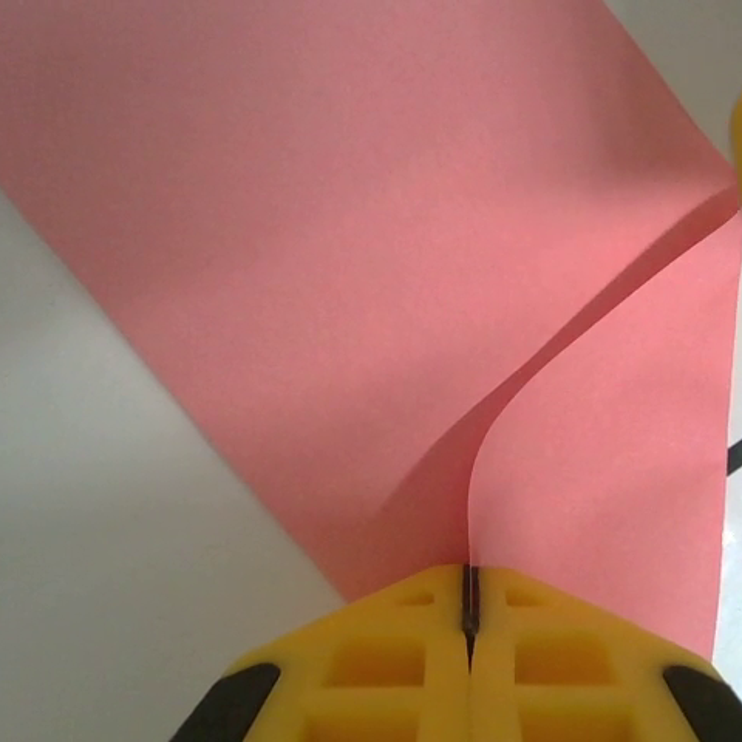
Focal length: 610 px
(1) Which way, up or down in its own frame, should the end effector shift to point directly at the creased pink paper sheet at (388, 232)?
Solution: Move the gripper up.
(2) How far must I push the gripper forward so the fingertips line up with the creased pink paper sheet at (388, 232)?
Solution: It's 1.1 in.
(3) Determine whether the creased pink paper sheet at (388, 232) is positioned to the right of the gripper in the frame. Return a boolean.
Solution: false
